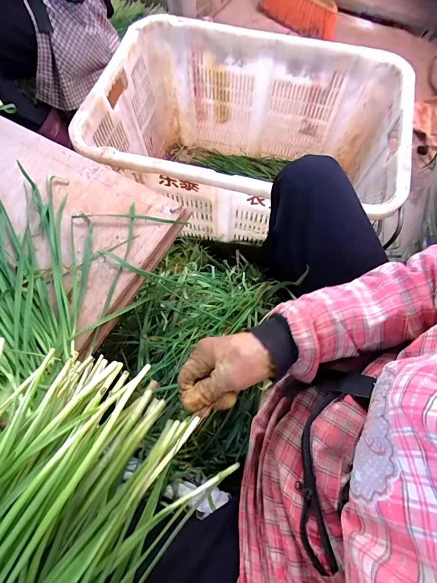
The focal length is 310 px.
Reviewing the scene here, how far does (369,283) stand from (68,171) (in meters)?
0.507

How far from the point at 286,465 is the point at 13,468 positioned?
25.7 centimetres

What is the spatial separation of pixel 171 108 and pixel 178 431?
0.950m

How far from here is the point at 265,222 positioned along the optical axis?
0.688 m

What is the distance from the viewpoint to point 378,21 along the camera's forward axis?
1246mm

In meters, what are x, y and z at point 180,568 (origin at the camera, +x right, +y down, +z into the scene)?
(-0.043, 0.313, 0.346)

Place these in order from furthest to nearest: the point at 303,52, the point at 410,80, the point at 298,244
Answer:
the point at 303,52
the point at 410,80
the point at 298,244

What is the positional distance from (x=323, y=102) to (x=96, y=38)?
0.615 meters

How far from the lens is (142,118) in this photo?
861 mm

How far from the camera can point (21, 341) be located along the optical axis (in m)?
0.404

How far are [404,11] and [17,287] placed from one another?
1.618m

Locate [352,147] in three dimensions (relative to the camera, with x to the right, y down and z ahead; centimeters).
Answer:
(38.3, -41.2, 87.8)

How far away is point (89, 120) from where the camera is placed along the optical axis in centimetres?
64.4

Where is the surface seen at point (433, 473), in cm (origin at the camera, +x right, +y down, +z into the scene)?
(12.9, 11.0, 18.5)

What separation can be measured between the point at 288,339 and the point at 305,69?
2.523 feet

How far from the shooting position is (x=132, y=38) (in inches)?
28.68

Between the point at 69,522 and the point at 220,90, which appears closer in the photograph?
the point at 69,522

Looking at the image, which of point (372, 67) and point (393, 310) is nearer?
point (393, 310)

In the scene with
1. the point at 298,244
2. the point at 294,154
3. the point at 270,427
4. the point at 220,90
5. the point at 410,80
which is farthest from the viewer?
the point at 294,154

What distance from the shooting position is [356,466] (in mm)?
242

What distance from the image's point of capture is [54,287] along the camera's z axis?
17.35 inches

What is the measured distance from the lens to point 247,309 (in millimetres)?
526

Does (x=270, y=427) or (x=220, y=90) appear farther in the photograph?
(x=220, y=90)
